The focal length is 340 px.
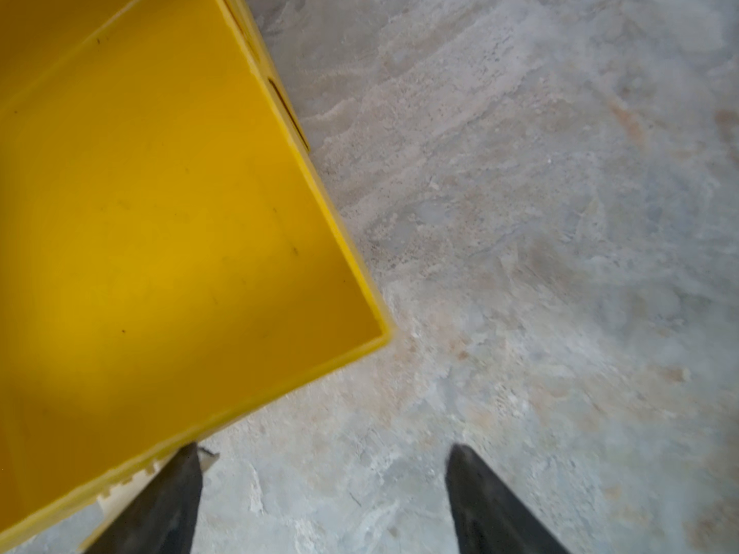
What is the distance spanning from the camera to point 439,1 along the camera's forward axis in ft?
0.760

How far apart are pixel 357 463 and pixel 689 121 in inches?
9.66

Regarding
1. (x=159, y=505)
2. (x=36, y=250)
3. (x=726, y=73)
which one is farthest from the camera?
(x=726, y=73)

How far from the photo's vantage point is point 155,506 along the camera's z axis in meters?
0.068

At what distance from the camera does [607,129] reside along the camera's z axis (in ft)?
0.661

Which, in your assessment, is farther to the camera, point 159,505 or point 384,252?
point 384,252

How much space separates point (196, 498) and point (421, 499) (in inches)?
5.28

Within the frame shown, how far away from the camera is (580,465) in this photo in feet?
0.587

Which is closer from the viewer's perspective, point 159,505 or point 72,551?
point 159,505

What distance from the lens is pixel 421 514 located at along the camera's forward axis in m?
0.186

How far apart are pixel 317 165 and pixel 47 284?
0.165m

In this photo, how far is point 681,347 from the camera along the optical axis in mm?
180

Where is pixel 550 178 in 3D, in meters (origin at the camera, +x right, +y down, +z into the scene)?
(0.100, -0.051, 0.202)

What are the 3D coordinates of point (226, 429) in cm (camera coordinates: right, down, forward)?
(-9.0, 8.9, 20.9)

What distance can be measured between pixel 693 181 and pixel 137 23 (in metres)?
0.300

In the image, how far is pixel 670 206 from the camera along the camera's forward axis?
190 mm

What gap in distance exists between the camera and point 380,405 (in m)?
0.197

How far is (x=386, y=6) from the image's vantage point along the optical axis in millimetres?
238

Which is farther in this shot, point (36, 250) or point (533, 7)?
point (533, 7)

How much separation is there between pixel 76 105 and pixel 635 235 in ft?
0.996

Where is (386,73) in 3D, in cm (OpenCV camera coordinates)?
(1.0, -12.7, 22.9)

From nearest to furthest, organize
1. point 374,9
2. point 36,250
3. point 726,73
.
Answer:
1. point 36,250
2. point 726,73
3. point 374,9

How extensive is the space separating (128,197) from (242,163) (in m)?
0.063
